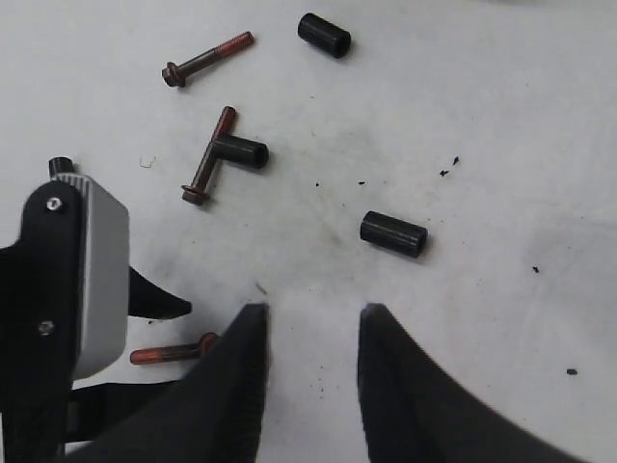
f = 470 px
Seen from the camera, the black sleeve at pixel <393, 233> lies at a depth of 26.0 centimetres.
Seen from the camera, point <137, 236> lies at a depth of 35.3 centimetres.
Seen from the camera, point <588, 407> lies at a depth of 21.9 centimetres.
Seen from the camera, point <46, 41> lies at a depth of 45.7 centimetres.
